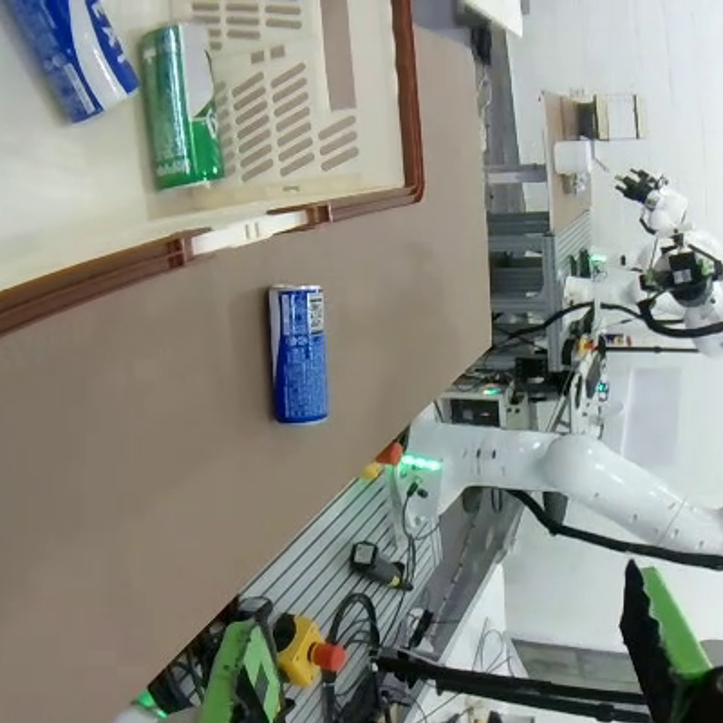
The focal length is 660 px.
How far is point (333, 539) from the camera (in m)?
1.055
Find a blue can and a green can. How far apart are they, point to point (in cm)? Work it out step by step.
Blue can: at (295, 306), depth ≈ 60.3 cm
Green can: at (176, 58), depth ≈ 39.5 cm
Gap across the image ≈ 15.9 cm
Depth gap = 60.3 − 39.5 = 20.8 cm
Total distance = √(gap across the image² + depth gap²) = √(15.9² + 20.8²) = 26.2 cm
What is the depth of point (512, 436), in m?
1.180
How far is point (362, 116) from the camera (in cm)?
41.6
